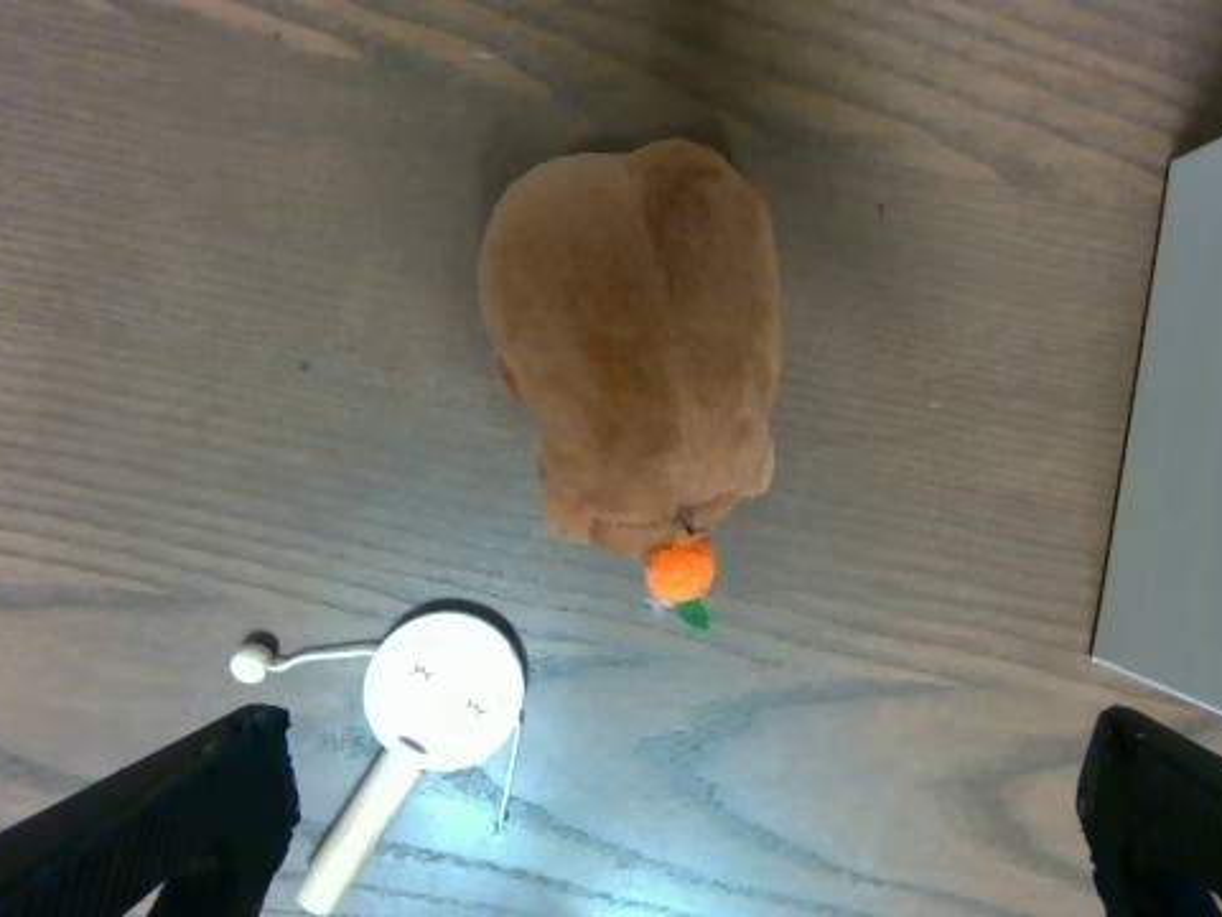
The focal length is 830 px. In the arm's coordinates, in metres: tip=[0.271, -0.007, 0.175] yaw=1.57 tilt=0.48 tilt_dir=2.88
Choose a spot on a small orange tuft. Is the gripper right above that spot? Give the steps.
Small orange tuft: pixel (683, 559)
Going straight down, the gripper lands at: (599, 565)
Error right in the picture ≈ 0.022 m
Error up in the picture ≈ 0.007 m
Picture right, in the arm's axes = (cos(yaw), sin(yaw)) = (cos(1.57), sin(1.57)) = (0.001, 1.000)
Picture up, in the arm's axes = (-sin(yaw), cos(yaw)) = (-1.000, 0.001)
Move = error right × picture right + error up × picture up = 0.022 × (0.001, 1.000) + 0.007 × (-1.000, 0.001) = (-0.007, 0.022) m
New position = tip + move = (0.271, -0.007) + (-0.007, 0.022) = (0.264, 0.015) m
Length of the move = √((-0.007)² + 0.022²) = 0.023 m
Lined up (within 0.02 m)? 0.023 ≥ 0.02, so no
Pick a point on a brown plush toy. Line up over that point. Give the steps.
Brown plush toy: pixel (627, 240)
Going straight down, the gripper lands at: (599, 565)
Error right in the picture ≈ 0.003 m
Error up in the picture ≈ 0.087 m
Picture right, in the arm's axes = (cos(yaw), sin(yaw)) = (cos(1.57), sin(1.57)) = (0.001, 1.000)
Picture up, in the arm's axes = (-sin(yaw), cos(yaw)) = (-1.000, 0.001)
Move = error right × picture right + error up × picture up = 0.003 × (0.001, 1.000) + 0.087 × (-1.000, 0.001) = (-0.087, 0.003) m
New position = tip + move = (0.271, -0.007) + (-0.087, 0.003) = (0.184, -0.004) m
Length of the move = √((-0.087)² + 0.003²) = 0.087 m
Lined up to begin with (within 0.02 m)? 0.087 ≥ 0.02, so no
